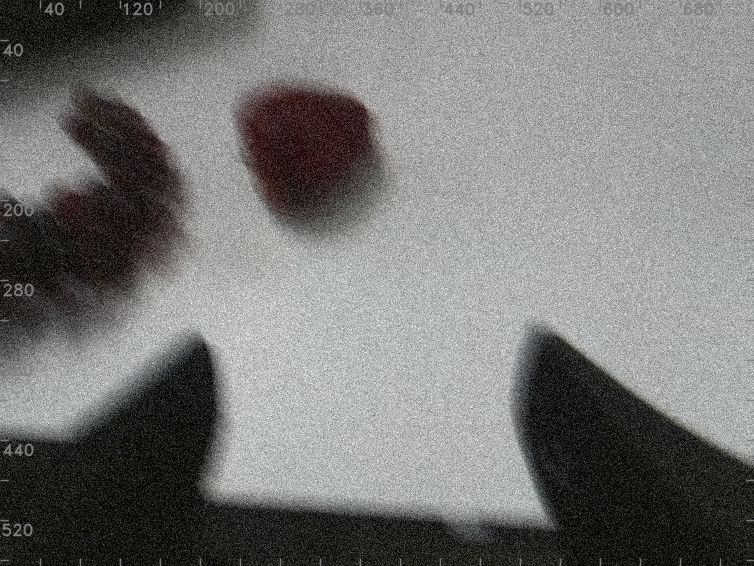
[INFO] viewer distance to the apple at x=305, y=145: 313 mm
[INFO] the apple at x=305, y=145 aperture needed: 77 mm
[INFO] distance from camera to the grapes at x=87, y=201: 314 mm
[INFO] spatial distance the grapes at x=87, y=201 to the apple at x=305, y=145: 121 mm
